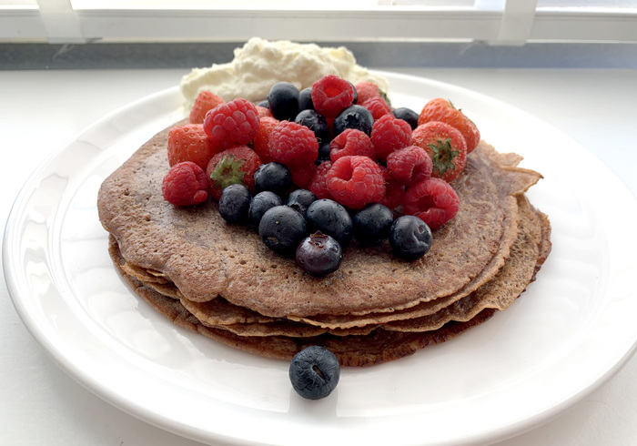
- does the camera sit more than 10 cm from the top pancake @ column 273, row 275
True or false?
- True
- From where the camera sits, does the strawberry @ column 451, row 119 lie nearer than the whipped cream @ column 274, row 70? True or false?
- True
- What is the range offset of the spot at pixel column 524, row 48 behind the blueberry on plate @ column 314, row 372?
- Around 25.7 cm
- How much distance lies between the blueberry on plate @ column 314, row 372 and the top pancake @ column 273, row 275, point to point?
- Around 4.0 cm
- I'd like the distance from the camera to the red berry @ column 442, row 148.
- Around 28.1 cm
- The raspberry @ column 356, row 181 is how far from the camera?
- Around 25.6 cm
